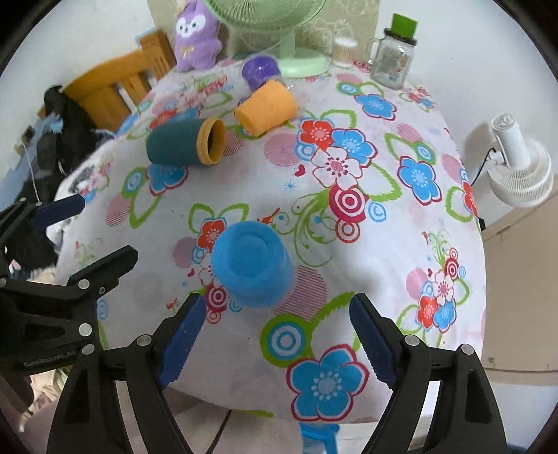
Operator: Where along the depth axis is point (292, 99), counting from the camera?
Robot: about 25.0 cm
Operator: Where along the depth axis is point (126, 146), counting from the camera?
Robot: about 32.0 cm
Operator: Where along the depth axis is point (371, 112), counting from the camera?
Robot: about 31.1 cm
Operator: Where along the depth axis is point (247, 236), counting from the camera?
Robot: about 15.6 cm
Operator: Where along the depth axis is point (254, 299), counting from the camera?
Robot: about 16.1 cm
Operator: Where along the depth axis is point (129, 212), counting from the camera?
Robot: about 26.5 cm
